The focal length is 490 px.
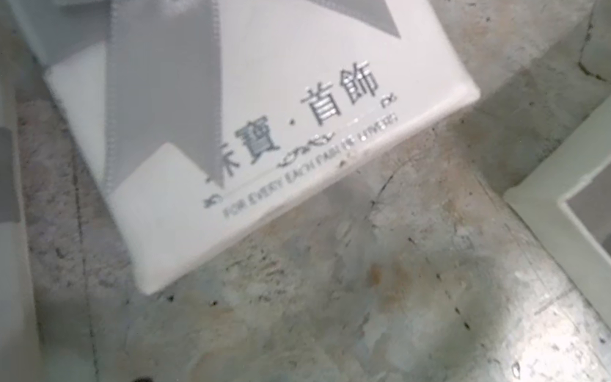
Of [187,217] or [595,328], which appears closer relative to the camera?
[187,217]

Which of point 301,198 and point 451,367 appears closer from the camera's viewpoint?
point 301,198

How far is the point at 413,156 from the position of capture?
131mm

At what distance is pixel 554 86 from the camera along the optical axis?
0.417 feet

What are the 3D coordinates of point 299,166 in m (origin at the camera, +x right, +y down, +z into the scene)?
(0.000, -0.005, 0.096)

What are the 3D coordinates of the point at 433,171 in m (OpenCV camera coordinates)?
(0.035, -0.005, 0.131)

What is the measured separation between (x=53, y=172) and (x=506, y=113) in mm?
117

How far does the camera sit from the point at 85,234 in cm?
13.7

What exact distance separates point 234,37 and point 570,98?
0.094 metres

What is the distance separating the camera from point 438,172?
130 mm

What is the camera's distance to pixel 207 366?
0.137 metres

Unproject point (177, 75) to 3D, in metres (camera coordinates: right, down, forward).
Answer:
(-0.022, -0.020, 0.095)

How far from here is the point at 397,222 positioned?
0.433 ft

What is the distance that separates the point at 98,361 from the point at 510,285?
105 mm

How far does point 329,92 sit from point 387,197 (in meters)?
0.046

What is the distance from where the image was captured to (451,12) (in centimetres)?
12.8

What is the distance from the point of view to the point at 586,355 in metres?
0.130

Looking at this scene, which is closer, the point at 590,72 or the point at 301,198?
the point at 301,198

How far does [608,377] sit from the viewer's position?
0.130 metres

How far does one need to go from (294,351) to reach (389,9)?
8.4cm

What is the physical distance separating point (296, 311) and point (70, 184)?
64mm
